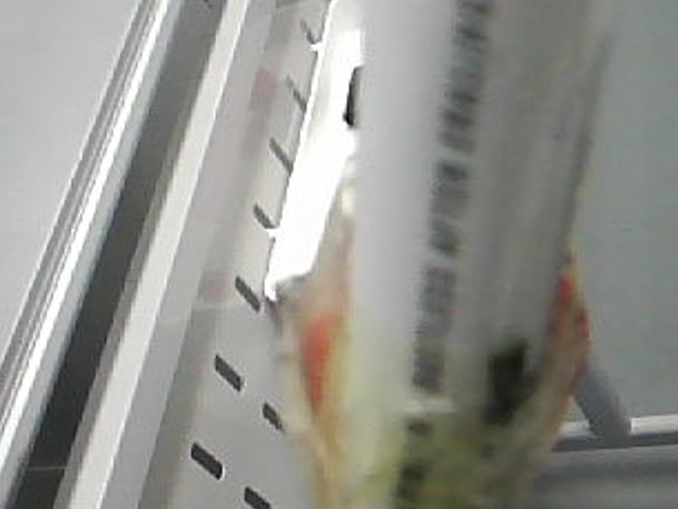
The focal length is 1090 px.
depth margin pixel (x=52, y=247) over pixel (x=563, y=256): 11 inches
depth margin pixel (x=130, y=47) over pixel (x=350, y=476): 13 inches
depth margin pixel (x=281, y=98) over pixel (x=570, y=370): 18 inches
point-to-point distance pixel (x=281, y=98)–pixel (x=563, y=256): 18 inches
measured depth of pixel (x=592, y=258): 51 inches
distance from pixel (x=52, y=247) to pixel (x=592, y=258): 40 inches
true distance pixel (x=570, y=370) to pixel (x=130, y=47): 14 inches
